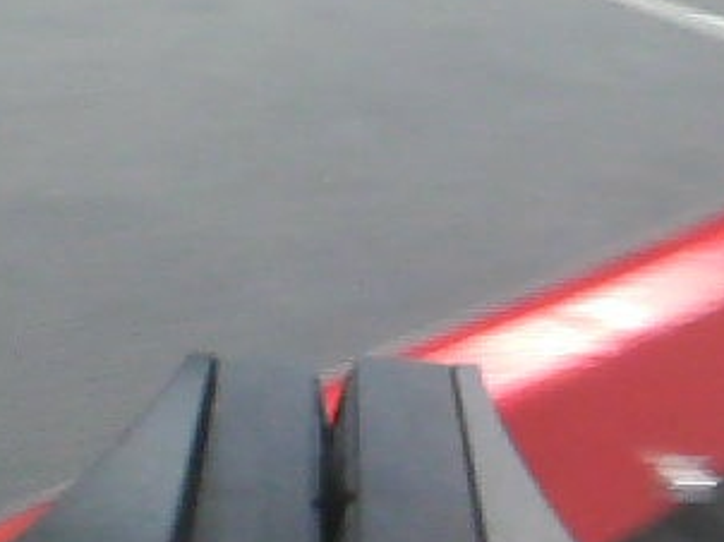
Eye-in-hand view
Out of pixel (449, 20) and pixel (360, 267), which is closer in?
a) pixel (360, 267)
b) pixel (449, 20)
a
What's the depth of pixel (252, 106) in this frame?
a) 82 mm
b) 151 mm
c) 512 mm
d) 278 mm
c
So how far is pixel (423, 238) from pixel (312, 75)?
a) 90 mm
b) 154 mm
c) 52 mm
b
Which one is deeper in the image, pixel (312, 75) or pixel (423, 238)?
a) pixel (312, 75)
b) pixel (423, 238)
a
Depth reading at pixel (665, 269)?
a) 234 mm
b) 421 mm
b
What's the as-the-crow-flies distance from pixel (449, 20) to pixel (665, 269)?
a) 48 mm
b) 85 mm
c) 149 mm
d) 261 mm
d
